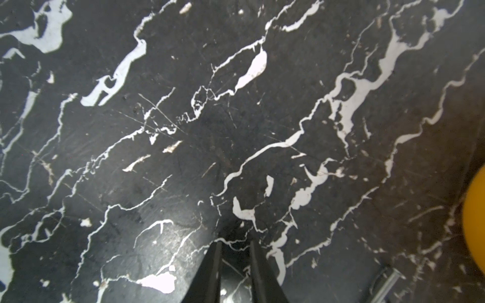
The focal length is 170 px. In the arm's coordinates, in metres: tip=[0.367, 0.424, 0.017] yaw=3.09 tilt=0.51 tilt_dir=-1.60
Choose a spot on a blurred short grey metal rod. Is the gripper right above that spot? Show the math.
Blurred short grey metal rod: at (385, 285)
Where the gripper would land: (236, 249)
Error right in the picture ≈ 0.083 m
Error up in the picture ≈ -0.017 m
Picture right, in the arm's axes = (cos(yaw), sin(yaw)) = (cos(3.09), sin(3.09)) = (-0.999, 0.052)
Picture up, in the arm's axes = (-sin(yaw), cos(yaw)) = (-0.052, -0.999)
Move = error right · picture right + error up · picture up = 0.083 · (-0.999, 0.052) + (-0.017) · (-0.052, -0.999) = (-0.082, 0.021) m
New position = tip + move = (0.367, 0.424) + (-0.082, 0.021) = (0.285, 0.445) m
Length of the move = √((-0.082)² + 0.021²) = 0.085 m
Lined up (within 0.02 m)? 0.085 ≥ 0.02, so no
